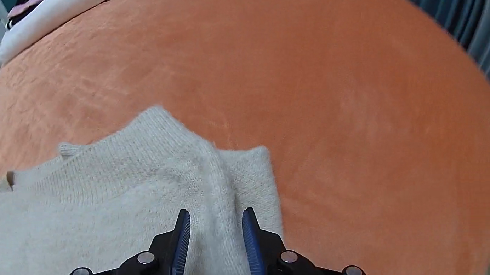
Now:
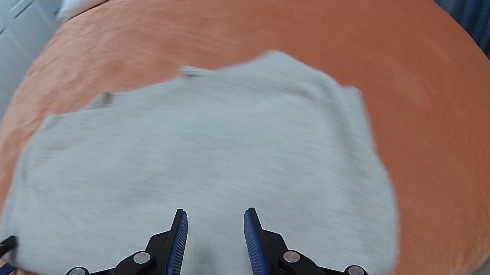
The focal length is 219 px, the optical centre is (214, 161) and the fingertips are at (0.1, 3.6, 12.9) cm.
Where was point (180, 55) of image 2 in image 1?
[70, 119]
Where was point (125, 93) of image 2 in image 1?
[24, 172]
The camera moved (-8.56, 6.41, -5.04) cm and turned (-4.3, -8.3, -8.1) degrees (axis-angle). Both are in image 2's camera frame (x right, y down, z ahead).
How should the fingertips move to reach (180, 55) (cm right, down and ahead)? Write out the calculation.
Same point in image 1: (70, 119)
Lens distortion: too large to triangulate
Depth ≈ 30.2 cm
Right of the camera ≈ -5.2 cm
Down from the camera ≈ -16.1 cm
From the fingertips = (right, down, depth) − fingertips = (-5.2, -16.1, 30.2) − (0.1, 3.6, 12.9) = (-5.3, -19.7, 17.3) cm
Would closing now pinch that exact spot? no
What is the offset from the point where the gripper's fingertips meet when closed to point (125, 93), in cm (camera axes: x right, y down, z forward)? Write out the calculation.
Same point in image 1: (24, 172)
Lens distortion: too large to triangulate
Depth ≈ 27.9 cm
Right of the camera ≈ -12.5 cm
Down from the camera ≈ -9.6 cm
From the fingertips = (right, down, depth) − fingertips = (-12.5, -9.6, 27.9) − (0.1, 3.6, 12.9) = (-12.6, -13.2, 15.0) cm
Would closing now pinch that exact spot? no
